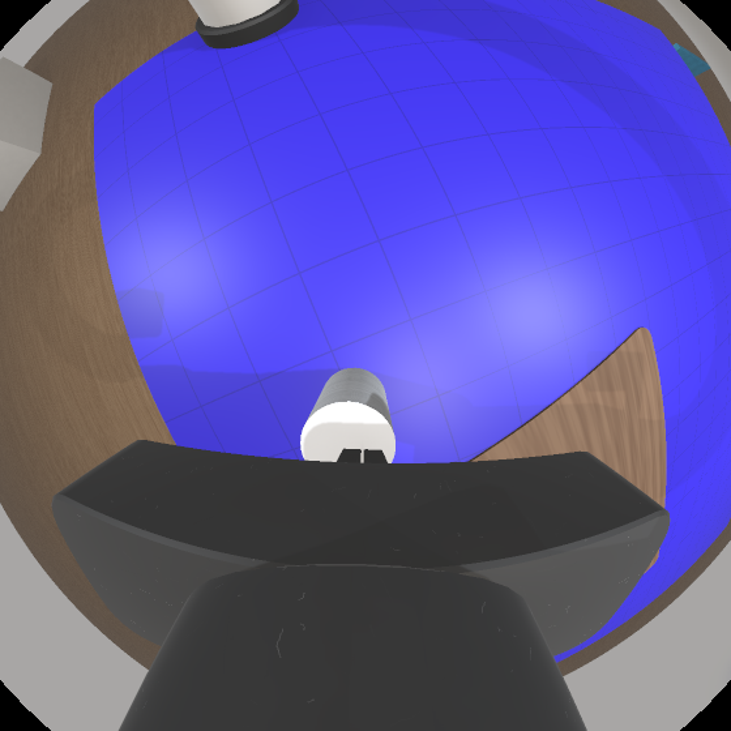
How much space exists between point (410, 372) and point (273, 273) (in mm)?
102

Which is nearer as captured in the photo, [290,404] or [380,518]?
[380,518]

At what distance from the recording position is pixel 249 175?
0.509 feet

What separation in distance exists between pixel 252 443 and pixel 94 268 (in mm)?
1278

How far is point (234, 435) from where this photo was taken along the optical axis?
0.189 meters

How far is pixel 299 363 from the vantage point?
0.179 m

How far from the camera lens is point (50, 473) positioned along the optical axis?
103.0cm

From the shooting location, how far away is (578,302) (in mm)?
170

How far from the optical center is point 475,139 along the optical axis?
0.490 feet

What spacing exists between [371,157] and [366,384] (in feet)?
0.451

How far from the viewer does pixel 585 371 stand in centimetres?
18.0

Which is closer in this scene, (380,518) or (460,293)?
(380,518)

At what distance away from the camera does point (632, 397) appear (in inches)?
7.15

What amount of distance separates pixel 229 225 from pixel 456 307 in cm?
15.1

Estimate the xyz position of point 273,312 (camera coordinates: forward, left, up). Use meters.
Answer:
(0.173, 0.055, 0.032)

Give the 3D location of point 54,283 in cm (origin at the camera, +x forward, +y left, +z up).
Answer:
(82.1, 145.9, 38.2)
